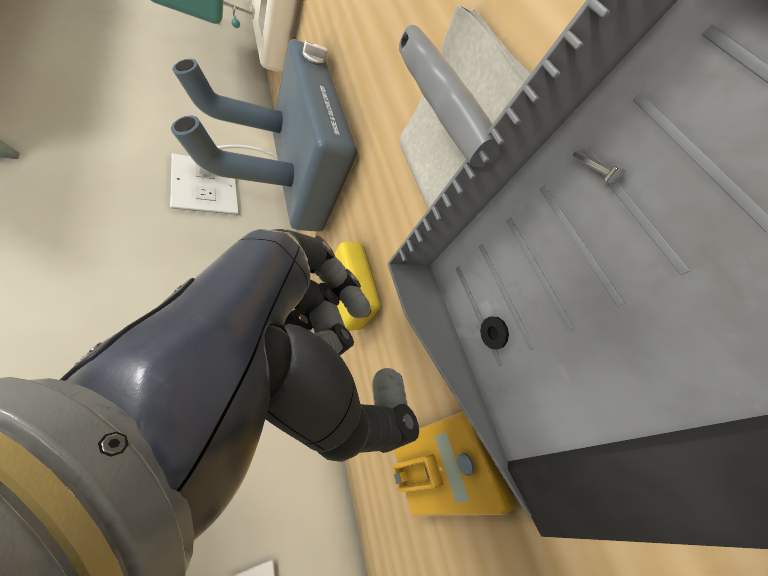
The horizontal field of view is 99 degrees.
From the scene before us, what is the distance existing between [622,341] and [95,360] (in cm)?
21.0

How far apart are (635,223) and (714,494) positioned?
0.405ft

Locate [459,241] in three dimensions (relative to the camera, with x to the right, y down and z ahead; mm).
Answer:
(63, -39, 272)

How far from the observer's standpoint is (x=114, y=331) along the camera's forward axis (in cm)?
45.5

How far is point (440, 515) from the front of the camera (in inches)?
11.89

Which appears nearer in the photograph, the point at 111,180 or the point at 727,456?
the point at 727,456

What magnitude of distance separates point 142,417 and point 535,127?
0.222 meters

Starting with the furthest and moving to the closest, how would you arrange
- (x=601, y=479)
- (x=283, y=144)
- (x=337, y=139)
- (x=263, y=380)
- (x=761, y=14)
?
(x=283, y=144) > (x=337, y=139) > (x=601, y=479) > (x=761, y=14) > (x=263, y=380)

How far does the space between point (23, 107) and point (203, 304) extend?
2.690 ft

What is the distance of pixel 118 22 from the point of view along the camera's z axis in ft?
2.598

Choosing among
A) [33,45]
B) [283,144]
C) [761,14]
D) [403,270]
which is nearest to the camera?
[761,14]

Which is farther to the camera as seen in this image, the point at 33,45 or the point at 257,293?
the point at 33,45

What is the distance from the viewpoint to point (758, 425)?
12.7 centimetres

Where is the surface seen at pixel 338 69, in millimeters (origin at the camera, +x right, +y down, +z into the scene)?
(-69, -331, 496)

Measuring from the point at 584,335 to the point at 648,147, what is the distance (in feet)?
0.327

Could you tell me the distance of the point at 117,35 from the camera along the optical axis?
767mm

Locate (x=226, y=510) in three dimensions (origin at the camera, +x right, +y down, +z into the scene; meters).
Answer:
(-0.195, 0.276, 0.407)

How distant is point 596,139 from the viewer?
179mm

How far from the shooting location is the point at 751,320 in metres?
0.130

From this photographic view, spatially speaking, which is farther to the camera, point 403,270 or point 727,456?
point 403,270

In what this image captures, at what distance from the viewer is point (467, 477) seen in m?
0.249

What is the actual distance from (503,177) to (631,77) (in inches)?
3.11

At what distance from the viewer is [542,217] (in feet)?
0.680
